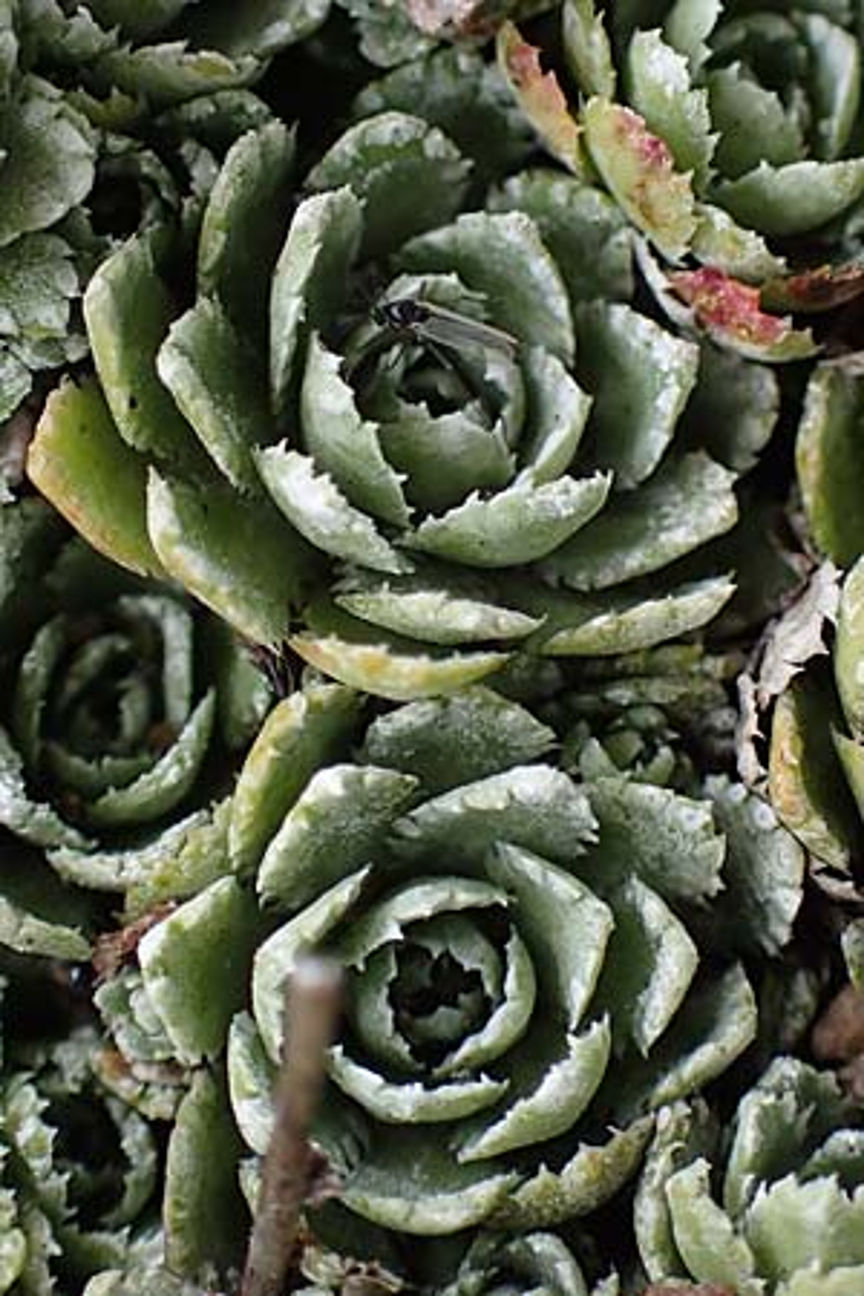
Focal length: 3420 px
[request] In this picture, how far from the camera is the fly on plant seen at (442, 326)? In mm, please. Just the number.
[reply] 128
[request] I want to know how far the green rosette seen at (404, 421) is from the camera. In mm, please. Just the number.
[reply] 125
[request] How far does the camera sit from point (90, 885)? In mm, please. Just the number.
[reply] 127
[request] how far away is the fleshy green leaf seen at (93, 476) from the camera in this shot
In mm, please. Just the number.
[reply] 124
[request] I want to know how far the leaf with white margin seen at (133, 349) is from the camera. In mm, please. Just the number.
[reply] 124
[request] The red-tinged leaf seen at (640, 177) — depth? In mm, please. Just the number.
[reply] 128
